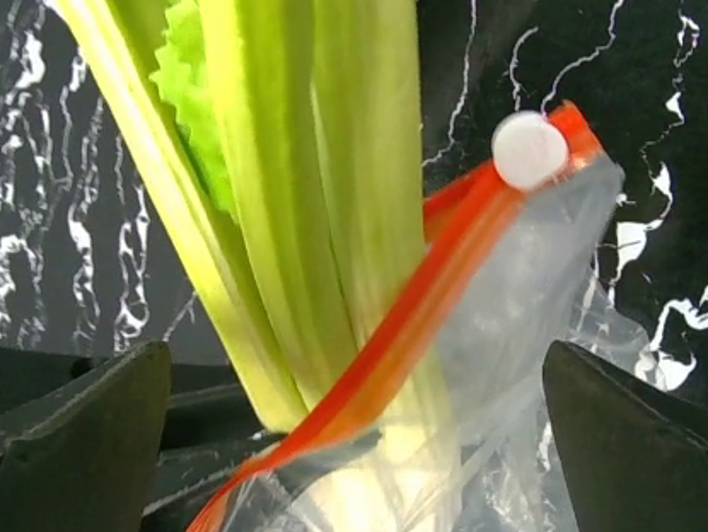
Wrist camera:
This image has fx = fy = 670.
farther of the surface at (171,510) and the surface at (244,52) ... The surface at (171,510).
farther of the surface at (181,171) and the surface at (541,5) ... The surface at (541,5).
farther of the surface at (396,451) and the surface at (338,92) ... The surface at (396,451).
